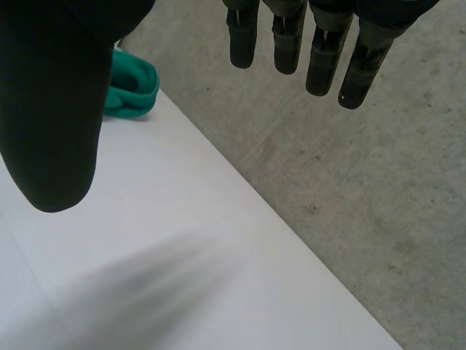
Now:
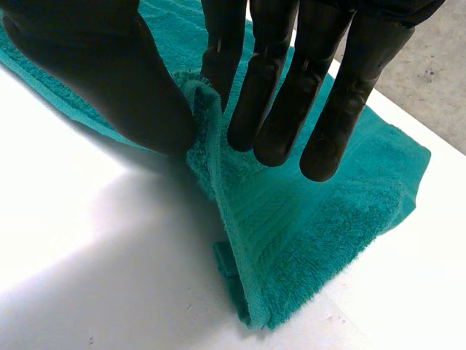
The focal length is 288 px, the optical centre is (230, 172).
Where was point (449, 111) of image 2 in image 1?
[325, 240]
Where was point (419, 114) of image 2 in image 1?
[305, 238]
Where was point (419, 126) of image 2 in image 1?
[303, 249]
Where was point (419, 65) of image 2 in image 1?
[305, 200]
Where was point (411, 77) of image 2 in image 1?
[300, 207]
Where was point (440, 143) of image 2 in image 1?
[318, 266]
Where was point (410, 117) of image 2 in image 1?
[298, 240]
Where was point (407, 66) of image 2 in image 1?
[298, 198]
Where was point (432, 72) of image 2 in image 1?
[314, 207]
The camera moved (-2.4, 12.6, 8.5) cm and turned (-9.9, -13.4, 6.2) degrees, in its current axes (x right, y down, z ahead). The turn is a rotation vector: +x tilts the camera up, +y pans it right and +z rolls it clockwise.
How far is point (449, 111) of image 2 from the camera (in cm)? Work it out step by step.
Match in image 1: (325, 240)
Lens distortion: small
With the camera's turn undone = (325, 240) rotated by (9.9, 13.4, -6.2) degrees = (409, 178)
Disparity in y = 178 - 111 = 67 px
Pixels from centre = 178 - 172 = 6 px
Depth = (focal length * move down - pixels from centre * move ahead) / disparity = (288 * 12.6 - 6 * 8.5) / 67 = (3628.8 - 51) / 67 = 3577.8 / 67 = 53.4 cm
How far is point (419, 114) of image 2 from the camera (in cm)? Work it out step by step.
Match in image 1: (305, 238)
Lens distortion: small
With the camera's turn undone = (305, 238) rotated by (9.9, 13.4, -6.2) degrees = (385, 178)
Disparity in y = 178 - 114 = 64 px
Pixels from centre = 178 - 172 = 6 px
Depth = (focal length * move down - pixels from centre * move ahead) / disparity = (288 * 12.6 - 6 * 8.5) / 64 = (3628.8 - 51) / 64 = 3577.8 / 64 = 55.9 cm
